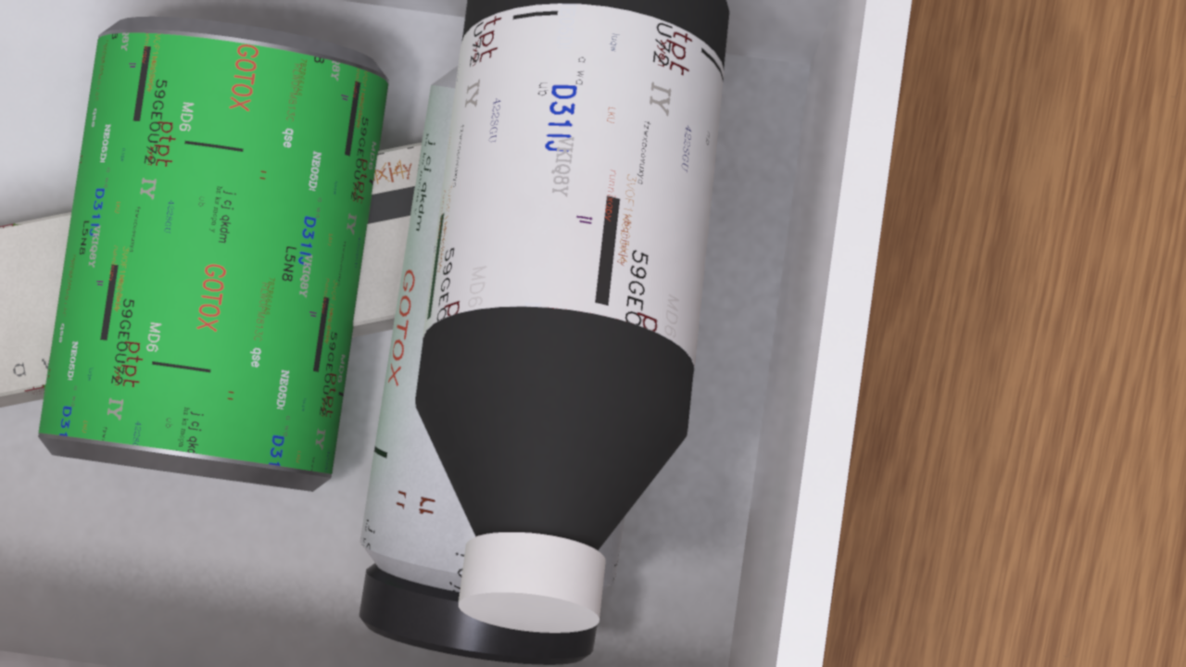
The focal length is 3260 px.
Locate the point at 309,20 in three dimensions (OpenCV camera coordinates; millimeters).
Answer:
(-75, -83, 864)

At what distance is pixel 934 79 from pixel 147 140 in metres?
0.21

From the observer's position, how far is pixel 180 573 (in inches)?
33.63

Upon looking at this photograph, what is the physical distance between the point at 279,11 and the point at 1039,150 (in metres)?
0.20

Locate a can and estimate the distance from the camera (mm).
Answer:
(214, 252), 786 mm

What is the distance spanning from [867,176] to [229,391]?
206 mm

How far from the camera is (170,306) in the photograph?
78.5 cm

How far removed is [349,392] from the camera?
85.7 cm

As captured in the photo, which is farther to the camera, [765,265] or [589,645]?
[765,265]

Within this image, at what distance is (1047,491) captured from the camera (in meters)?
0.86

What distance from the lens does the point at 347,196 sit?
805mm

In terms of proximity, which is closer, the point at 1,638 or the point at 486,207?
the point at 486,207

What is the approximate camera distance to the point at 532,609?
0.69 metres

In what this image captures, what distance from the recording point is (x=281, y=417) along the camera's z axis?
79.2 centimetres

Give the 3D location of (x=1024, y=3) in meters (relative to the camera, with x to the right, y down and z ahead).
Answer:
(0.115, -0.088, 0.867)

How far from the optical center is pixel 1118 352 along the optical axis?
0.86 metres

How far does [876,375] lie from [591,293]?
195 millimetres

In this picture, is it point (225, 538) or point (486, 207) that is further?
point (225, 538)
